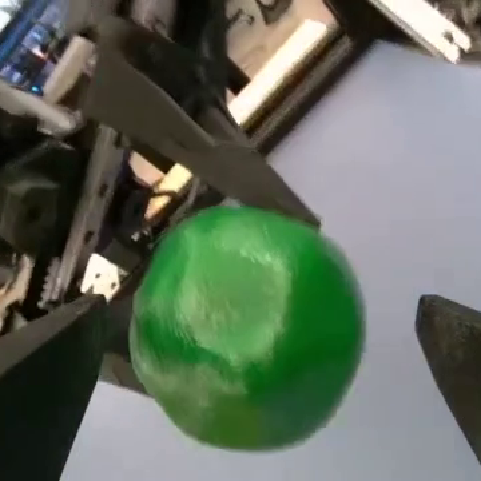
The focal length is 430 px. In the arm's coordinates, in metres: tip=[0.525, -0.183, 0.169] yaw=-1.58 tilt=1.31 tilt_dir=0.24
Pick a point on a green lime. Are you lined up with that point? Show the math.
Green lime: pixel (247, 328)
Spot straight below the gripper: (262, 320)
Gap right in the picture: about 0.004 m
Gap up in the picture: about -0.011 m
Picture right, in the arm's axes = (cos(yaw), sin(yaw)) = (cos(-1.58), sin(-1.58)) = (-0.009, -1.000)
Picture up, in the arm's axes = (-sin(yaw), cos(yaw)) = (1.000, -0.009)
Move = gap right * picture right + gap up * picture up = 0.004 * (-0.009, -1.000) + (-0.011) * (1.000, -0.009) = (-0.011, -0.004) m
Target = tip + move = (0.525, -0.183) + (-0.011, -0.004) = (0.514, -0.187) m
Length of the move = sqrt((-0.011)^2 + (-0.004)^2) = 0.012 m
Lined up (within 0.02 m)? 0.012 < 0.02, so yes
